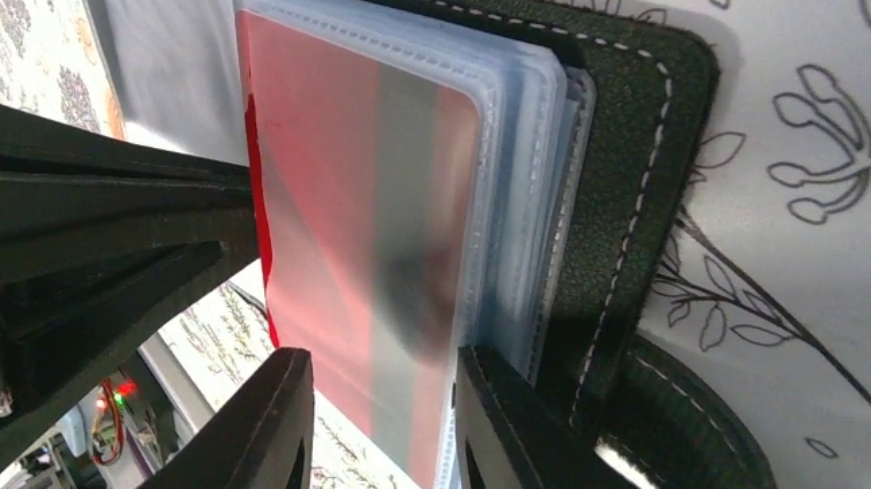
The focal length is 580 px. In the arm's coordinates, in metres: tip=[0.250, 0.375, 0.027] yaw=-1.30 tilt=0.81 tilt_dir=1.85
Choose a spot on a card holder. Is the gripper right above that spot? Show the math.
Card holder: pixel (645, 61)
Spot straight below the gripper: (416, 358)
Error right in the image ~ 0.026 m
Error up in the image ~ 0.054 m
Image right, in the arm's axes = (cos(yaw), sin(yaw)) = (cos(-1.30), sin(-1.30)) = (0.267, -0.964)
Image up, in the arm's axes = (-sin(yaw), cos(yaw)) = (0.964, 0.267)
Move = error right * image right + error up * image up = 0.026 * (0.267, -0.964) + 0.054 * (0.964, 0.267) = (0.059, -0.011) m
New position = tip + move = (0.250, 0.375) + (0.059, -0.011) = (0.309, 0.364) m
Distance to move = sqrt(0.059**2 + (-0.011)**2) = 0.060 m
Lined up (within 0.02 m)? 0.060 >= 0.02, so no
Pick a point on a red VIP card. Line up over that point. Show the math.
Red VIP card: pixel (363, 132)
Spot straight below the gripper: (416, 358)
Error right in the image ~ -0.010 m
Error up in the image ~ 0.039 m
Image right, in the arm's axes = (cos(yaw), sin(yaw)) = (cos(-1.30), sin(-1.30)) = (0.267, -0.964)
Image up, in the arm's axes = (-sin(yaw), cos(yaw)) = (0.964, 0.267)
Move = error right * image right + error up * image up = -0.010 * (0.267, -0.964) + 0.039 * (0.964, 0.267) = (0.035, 0.020) m
New position = tip + move = (0.250, 0.375) + (0.035, 0.020) = (0.285, 0.395) m
Distance to move = sqrt(0.035**2 + 0.020**2) = 0.040 m
Lined up already (within 0.02 m)? 0.040 >= 0.02, so no
